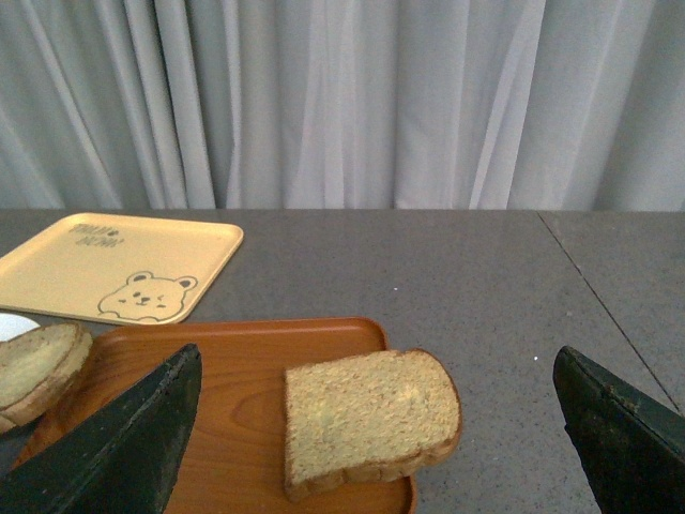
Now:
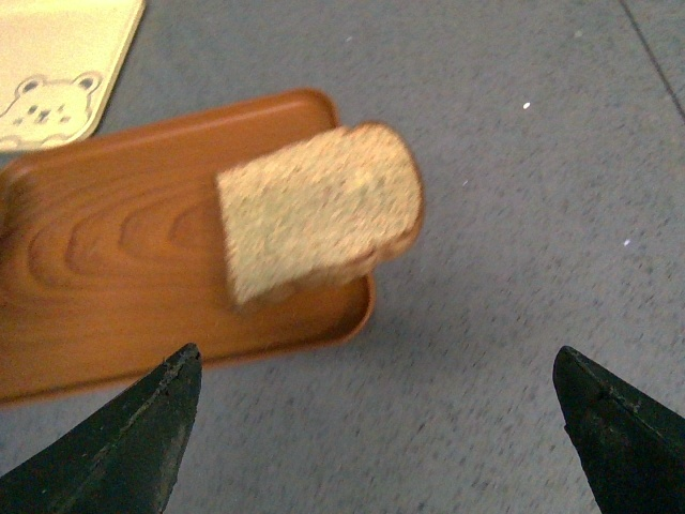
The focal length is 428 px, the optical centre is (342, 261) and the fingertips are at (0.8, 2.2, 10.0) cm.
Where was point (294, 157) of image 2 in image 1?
[354, 366]
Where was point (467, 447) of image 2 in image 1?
out of view
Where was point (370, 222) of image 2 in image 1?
[417, 427]
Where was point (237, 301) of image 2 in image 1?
[293, 480]
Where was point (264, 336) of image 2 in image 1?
out of view
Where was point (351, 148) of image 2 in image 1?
[402, 366]
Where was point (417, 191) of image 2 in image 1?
[456, 408]
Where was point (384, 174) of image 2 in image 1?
[429, 390]
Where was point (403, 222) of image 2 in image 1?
[445, 431]
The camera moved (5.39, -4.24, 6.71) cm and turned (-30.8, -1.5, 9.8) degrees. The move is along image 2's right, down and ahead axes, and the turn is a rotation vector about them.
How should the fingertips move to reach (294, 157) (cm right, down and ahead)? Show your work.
Match in image 1: (354, 366)
Lens distortion: small
With the camera's turn undone = (354, 366) rotated by (30.8, 1.5, -9.8) degrees = (363, 126)
Parallax in x = 363 - 294 = 69 px
Pixels from centre = 363 - 342 = 21 px
Depth = (focal length * move right - pixels from centre * move ahead) / parallax = (428 * 5.39 - 21 * 6.71) / 69 = (2306.92 - 140.91) / 69 = 2166.01 / 69 = 31.4 cm
Right of the camera = (x - centre x) * depth / focal length = (294 - 342) * 31.4 / 428 = -3.5 cm
Down from the camera = (y - centre y) * depth / focal length = (157 - 261) * 31.4 / 428 = -7.6 cm
Offset = (right, down, depth) - fingertips = (-3.5, -7.6, 31.4) - (0.8, 2.2, 10.0) = (-4.3, -9.8, 21.4) cm
Between the fingers? no
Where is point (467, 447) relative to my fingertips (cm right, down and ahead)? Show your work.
Match in image 1: out of view, so can't triangulate
Depth by eye ~ 24.1 cm
Right of the camera = (x - centre x) * depth / focal length = (467 - 342) * 24.1 / 428 = 7.0 cm
Down from the camera = (y - centre y) * depth / focal length = (447 - 261) * 24.1 / 428 = 10.5 cm
Offset = (right, down, depth) - fingertips = (7.0, 10.5, 24.1) - (0.8, 2.2, 10.0) = (6.2, 8.3, 14.1) cm
Between the fingers? no
